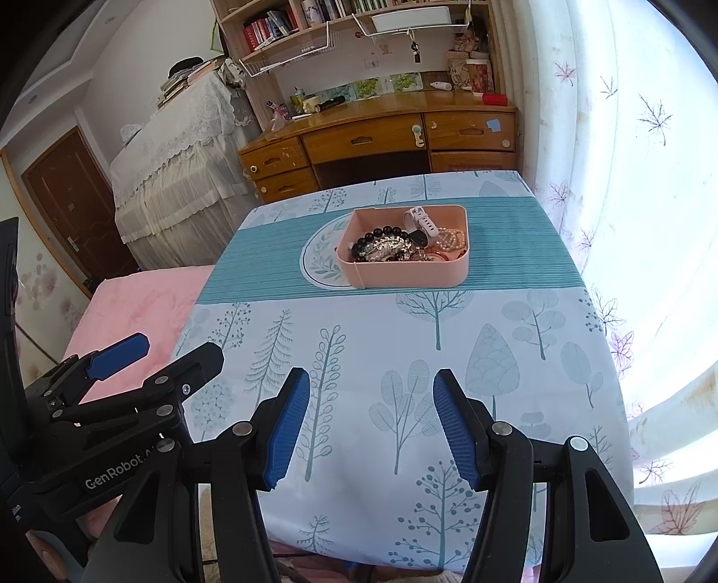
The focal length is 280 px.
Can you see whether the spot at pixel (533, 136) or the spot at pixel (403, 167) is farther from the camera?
spot at pixel (403, 167)

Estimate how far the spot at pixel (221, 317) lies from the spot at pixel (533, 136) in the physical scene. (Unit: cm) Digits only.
91.7

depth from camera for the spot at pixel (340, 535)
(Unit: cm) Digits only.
21.2

